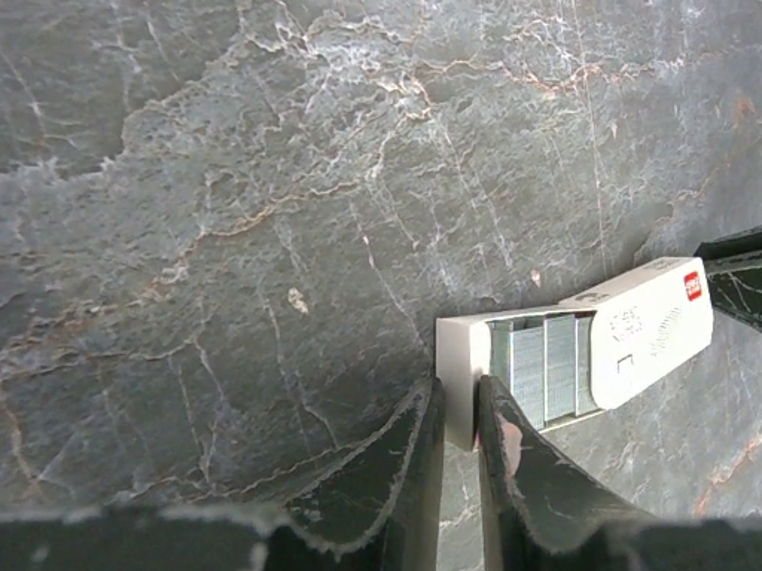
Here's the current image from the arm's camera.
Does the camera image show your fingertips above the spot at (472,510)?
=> Yep.
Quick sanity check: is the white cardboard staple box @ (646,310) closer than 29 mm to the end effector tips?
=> Nope.
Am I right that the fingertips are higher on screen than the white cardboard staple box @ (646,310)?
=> Nope.
